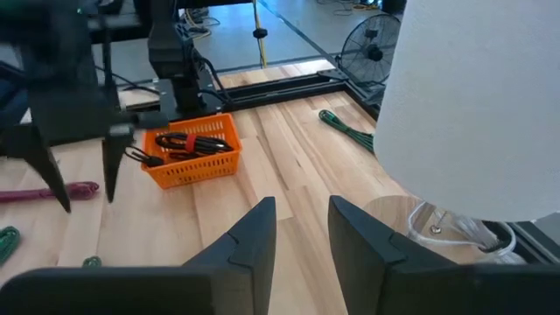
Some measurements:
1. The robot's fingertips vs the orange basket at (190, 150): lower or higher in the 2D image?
In the 2D image, the robot's fingertips appear lower than the orange basket at (190, 150).
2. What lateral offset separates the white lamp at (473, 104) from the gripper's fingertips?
I'd say 10.7 cm to the right.
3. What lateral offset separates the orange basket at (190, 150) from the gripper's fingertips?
I'd say 15.6 cm to the left.
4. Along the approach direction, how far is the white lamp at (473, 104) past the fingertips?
About 7.3 cm along the axis.
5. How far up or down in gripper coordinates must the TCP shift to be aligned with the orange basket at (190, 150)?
The gripper should go 9.5 cm down.
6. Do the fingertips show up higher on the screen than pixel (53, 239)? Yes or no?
Yes.
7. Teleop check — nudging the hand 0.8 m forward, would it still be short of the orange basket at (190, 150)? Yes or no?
no
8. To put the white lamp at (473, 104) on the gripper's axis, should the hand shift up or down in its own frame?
Shift up.
